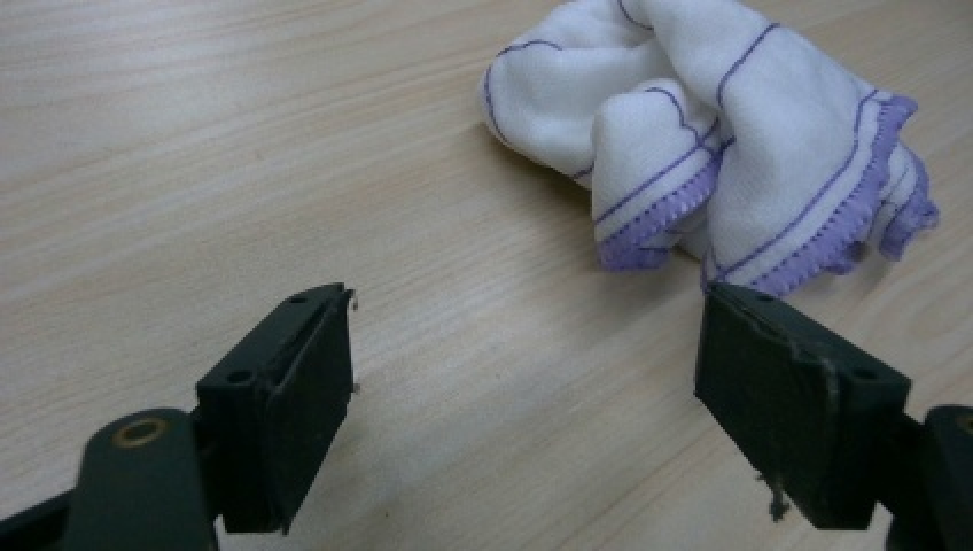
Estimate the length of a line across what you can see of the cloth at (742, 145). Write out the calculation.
True span: about 13.5 cm
Edges: (481, 106), (926, 174)
Apparent span = sqrt((926 - 481)^2 + (174 - 106)^2) = 450 px
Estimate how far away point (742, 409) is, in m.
0.083
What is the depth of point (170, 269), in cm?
12.2
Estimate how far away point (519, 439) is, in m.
0.116
